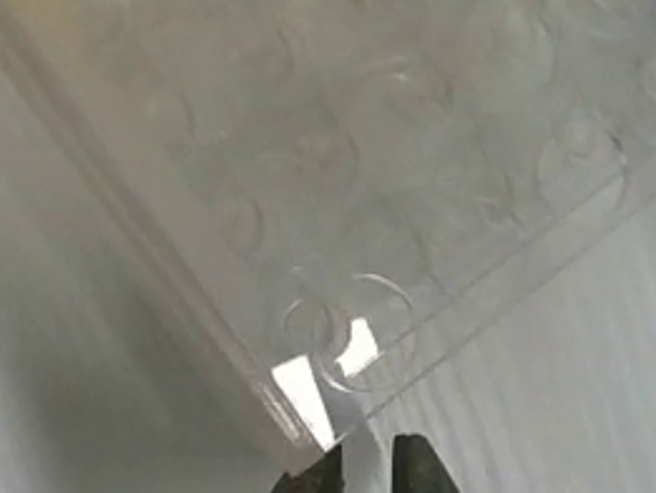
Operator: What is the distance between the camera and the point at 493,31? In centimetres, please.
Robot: 16.4
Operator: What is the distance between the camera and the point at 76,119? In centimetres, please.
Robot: 15.0
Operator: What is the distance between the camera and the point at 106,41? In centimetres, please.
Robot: 15.1
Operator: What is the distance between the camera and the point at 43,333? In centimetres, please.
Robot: 14.7
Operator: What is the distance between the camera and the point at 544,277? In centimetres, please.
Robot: 16.4
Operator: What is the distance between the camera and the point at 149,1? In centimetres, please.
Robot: 15.3
